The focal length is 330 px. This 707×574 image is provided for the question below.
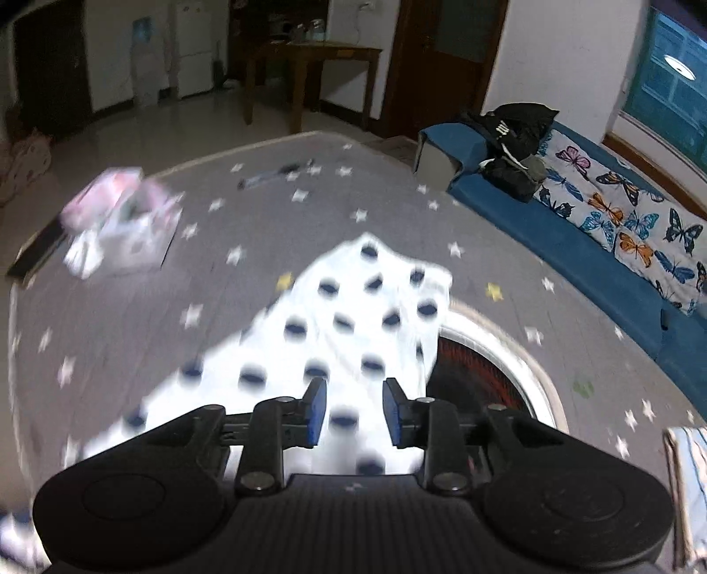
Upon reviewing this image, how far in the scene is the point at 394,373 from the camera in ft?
0.920

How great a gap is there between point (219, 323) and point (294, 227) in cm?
17.7

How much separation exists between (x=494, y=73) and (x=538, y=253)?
1374mm

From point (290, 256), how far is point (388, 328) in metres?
0.150

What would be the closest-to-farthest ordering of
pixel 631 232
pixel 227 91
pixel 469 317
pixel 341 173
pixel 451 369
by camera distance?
1. pixel 451 369
2. pixel 469 317
3. pixel 341 173
4. pixel 631 232
5. pixel 227 91

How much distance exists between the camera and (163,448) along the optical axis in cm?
6.3

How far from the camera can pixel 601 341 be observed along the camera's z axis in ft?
1.160

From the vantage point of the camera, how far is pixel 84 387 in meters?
0.232

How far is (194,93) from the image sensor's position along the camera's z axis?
333.0 cm

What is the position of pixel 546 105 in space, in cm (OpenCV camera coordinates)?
(115.1, -119.1, 143.2)

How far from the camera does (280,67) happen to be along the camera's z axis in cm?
331.6

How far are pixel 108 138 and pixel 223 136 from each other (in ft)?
4.984

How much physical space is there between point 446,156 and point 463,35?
1.346 m

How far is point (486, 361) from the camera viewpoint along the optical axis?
31.9 centimetres

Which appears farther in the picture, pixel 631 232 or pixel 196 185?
pixel 631 232

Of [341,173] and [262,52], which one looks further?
[262,52]

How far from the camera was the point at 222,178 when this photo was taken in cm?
49.6

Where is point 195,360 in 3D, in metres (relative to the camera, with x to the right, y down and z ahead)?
(-0.145, 0.050, 0.275)

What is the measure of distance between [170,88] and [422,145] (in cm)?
405.0

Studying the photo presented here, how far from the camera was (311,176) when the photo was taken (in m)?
0.520

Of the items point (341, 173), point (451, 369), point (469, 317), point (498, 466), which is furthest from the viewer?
point (341, 173)

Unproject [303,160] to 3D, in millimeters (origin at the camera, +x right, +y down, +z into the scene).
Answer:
(-92, -269, 563)

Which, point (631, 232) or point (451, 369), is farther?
point (631, 232)
